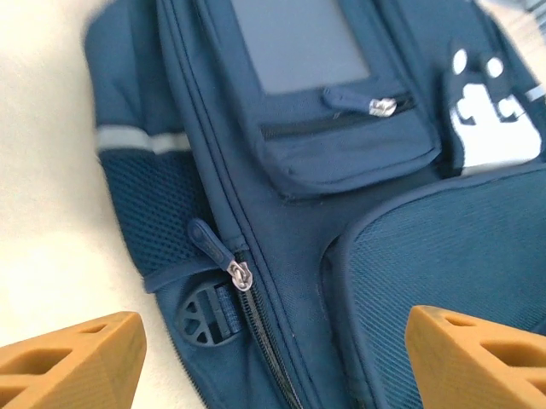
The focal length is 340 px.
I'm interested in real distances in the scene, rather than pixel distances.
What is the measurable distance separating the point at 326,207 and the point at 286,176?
0.029m

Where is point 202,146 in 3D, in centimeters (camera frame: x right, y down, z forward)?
(-3.2, -2.8, 16.0)

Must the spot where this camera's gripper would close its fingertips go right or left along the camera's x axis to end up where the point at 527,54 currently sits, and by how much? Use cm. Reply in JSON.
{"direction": "right", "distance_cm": 39.1}

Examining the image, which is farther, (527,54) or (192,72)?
(527,54)

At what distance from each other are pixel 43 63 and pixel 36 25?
0.027 metres

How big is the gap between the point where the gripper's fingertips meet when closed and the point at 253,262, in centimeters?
6.3

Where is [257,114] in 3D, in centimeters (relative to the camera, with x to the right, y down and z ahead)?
(-0.6, -4.5, 16.7)

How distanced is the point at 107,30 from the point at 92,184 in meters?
0.086

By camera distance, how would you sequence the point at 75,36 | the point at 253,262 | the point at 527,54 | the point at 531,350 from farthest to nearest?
the point at 527,54
the point at 75,36
the point at 253,262
the point at 531,350

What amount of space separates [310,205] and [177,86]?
8.8 cm

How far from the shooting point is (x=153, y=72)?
18.1 cm

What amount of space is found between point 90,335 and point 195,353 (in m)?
0.095

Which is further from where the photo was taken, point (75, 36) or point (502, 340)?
point (75, 36)

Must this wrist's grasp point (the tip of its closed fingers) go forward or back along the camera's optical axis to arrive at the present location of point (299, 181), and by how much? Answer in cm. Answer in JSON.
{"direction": "forward", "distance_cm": 7.2}

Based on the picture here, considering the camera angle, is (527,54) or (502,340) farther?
(527,54)

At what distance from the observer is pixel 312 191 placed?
0.551 ft

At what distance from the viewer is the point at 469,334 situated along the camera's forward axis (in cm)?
7.2

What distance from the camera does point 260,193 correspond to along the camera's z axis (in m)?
0.163

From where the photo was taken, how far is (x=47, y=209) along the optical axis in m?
0.184

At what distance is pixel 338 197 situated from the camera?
180 mm

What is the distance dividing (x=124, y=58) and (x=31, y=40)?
0.078 m

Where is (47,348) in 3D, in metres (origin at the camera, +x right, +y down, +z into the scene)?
(-0.048, 0.031, 0.072)

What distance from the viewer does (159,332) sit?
191mm

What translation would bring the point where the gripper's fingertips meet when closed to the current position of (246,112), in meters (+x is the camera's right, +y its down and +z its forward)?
(-0.013, -0.080, 0.072)

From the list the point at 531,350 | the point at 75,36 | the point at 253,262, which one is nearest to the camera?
the point at 531,350

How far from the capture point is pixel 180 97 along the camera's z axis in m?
0.162

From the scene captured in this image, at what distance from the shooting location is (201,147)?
160 millimetres
